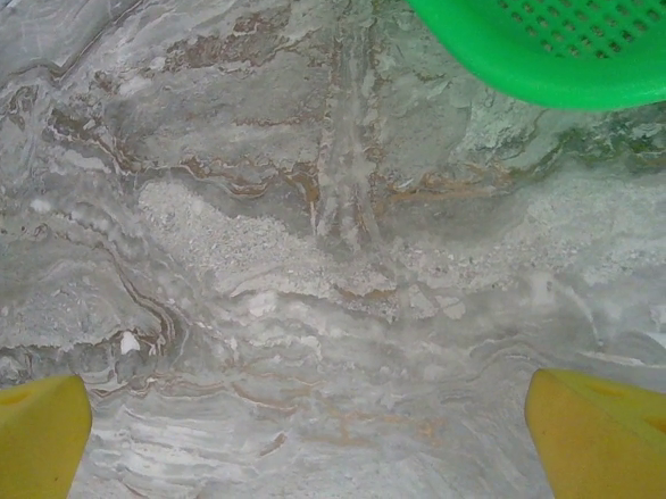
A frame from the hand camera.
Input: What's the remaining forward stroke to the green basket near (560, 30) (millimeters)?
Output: 183mm
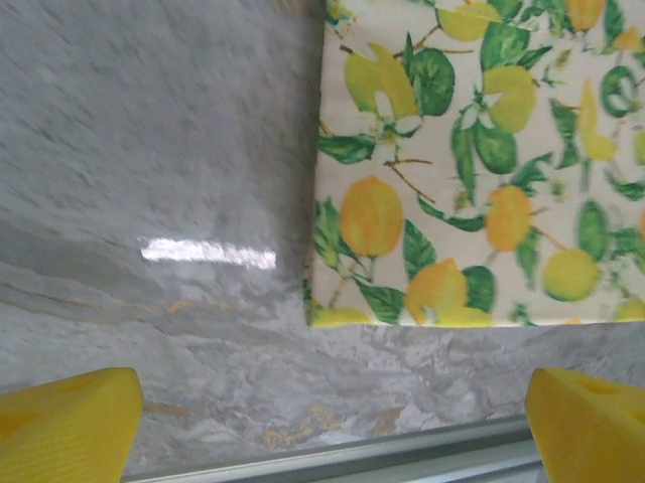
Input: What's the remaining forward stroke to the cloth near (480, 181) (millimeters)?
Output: 68mm
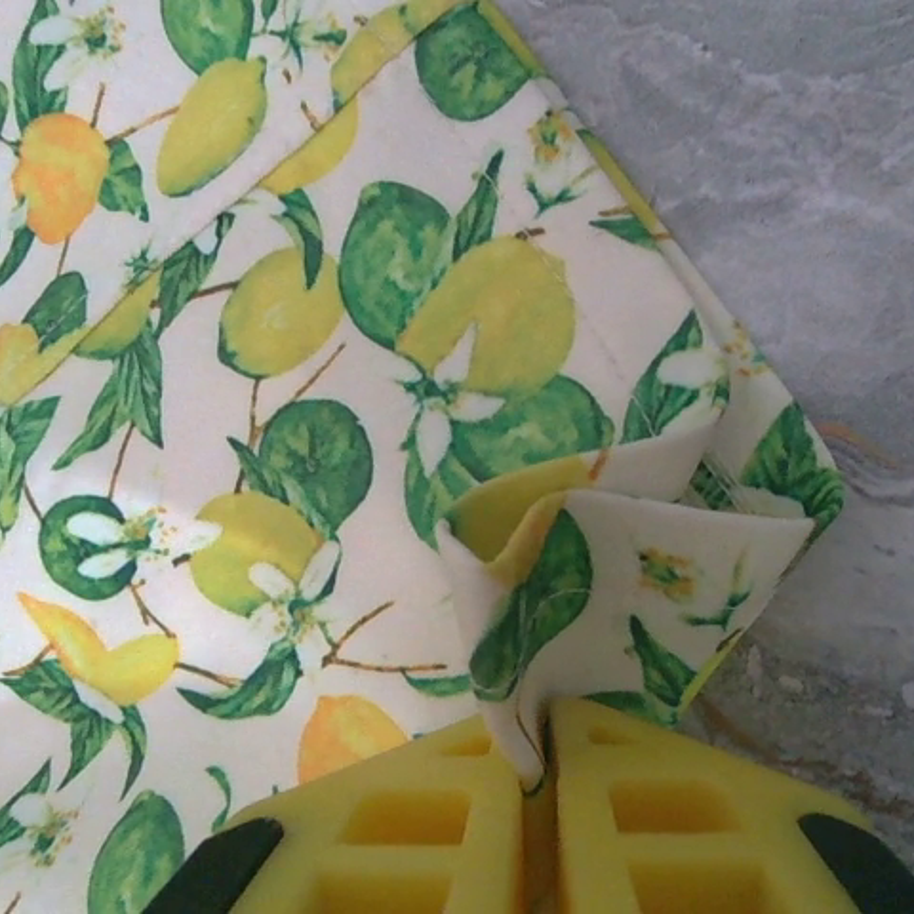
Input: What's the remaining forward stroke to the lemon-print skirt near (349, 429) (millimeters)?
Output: 34mm
